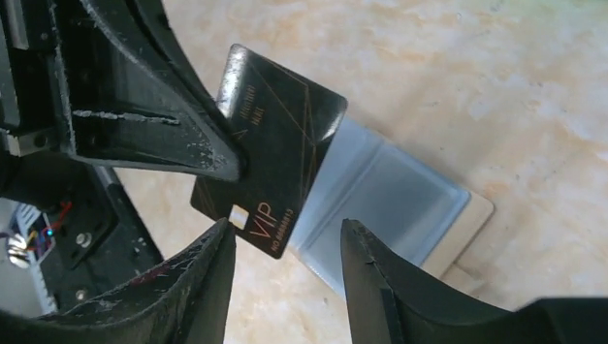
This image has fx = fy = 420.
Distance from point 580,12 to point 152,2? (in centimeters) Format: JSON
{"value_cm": 25.0}
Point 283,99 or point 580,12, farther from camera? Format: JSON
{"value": "point 580,12"}
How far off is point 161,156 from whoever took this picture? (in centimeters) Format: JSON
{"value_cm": 19.2}
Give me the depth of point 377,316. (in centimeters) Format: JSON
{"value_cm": 8.8}
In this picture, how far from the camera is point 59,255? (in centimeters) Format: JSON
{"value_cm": 40.5}
